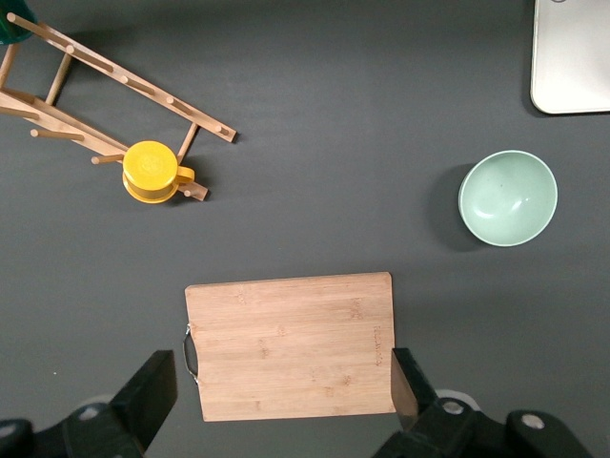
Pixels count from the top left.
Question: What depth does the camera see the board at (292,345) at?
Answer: About 23.8 in.

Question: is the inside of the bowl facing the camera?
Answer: yes, the bowl is upright and you can see right into it.

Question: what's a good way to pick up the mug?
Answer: grip it by its handle and ease it off the wooden rack without tipping the rack over.

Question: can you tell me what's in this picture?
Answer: it's a top-down view of a dark grey surface with a wooden cutting board, a light green bowl, a wooden rack with a yellow mug on it, part of a pale tray-like item in the corner, and black robot parts along the bottom edge.

